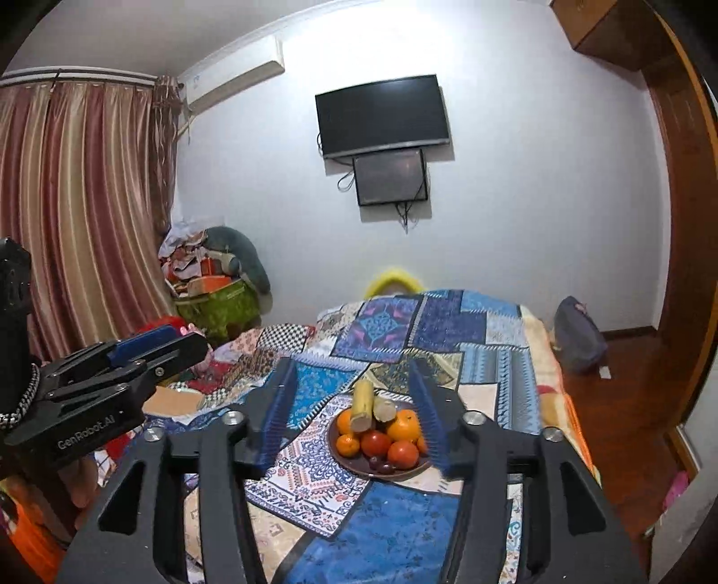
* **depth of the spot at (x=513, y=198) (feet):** 4
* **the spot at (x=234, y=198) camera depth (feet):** 6
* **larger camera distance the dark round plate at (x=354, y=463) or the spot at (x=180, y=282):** spot at (x=180, y=282)
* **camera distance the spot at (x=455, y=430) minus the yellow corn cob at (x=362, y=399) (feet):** -1
